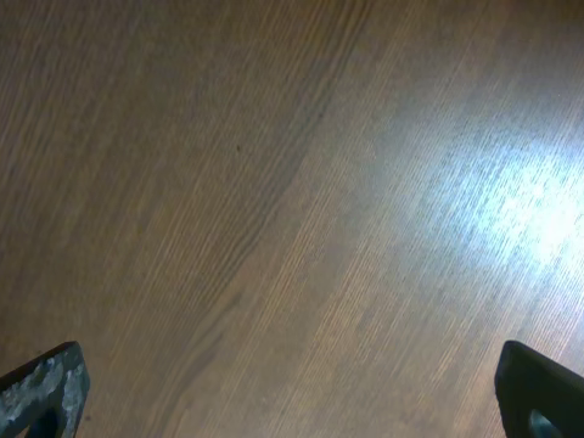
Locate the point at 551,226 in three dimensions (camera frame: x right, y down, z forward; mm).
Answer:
(222, 7, 334)

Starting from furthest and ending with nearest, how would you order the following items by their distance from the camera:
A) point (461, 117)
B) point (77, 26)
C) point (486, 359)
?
1. point (486, 359)
2. point (461, 117)
3. point (77, 26)

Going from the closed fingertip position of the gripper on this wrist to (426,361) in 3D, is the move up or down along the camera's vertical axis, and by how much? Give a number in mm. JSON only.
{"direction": "down", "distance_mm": 87}

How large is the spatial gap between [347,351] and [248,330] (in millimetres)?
83

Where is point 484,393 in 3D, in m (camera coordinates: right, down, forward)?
(0.171, 0.154, 0.346)

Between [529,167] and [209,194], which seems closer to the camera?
[209,194]

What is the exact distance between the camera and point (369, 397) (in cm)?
33.3

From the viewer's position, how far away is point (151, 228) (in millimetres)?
297

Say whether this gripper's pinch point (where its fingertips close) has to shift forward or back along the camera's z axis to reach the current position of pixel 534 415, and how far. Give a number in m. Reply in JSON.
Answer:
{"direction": "back", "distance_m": 0.021}

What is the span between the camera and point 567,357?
351 mm

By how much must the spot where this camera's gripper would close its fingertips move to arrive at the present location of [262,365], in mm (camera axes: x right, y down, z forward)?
(-24, 84, 224)

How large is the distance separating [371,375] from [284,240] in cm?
13.8

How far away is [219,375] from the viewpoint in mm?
316

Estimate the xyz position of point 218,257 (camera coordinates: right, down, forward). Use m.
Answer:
(-0.056, 0.029, 0.305)

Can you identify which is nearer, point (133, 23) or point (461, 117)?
point (133, 23)

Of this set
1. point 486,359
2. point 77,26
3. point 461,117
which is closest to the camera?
point 77,26

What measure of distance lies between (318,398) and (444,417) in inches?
4.57

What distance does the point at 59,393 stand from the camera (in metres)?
0.08

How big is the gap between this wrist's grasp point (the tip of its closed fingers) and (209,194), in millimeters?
219

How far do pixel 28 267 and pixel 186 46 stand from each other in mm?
199

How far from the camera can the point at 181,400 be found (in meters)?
0.32

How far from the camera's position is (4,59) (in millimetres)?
272

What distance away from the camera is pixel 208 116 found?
0.958 feet

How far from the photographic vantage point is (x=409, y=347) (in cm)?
33.2

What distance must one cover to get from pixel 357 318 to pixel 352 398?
0.07 m

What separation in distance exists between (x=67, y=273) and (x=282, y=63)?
22.4 cm

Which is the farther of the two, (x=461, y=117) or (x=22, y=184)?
(x=461, y=117)
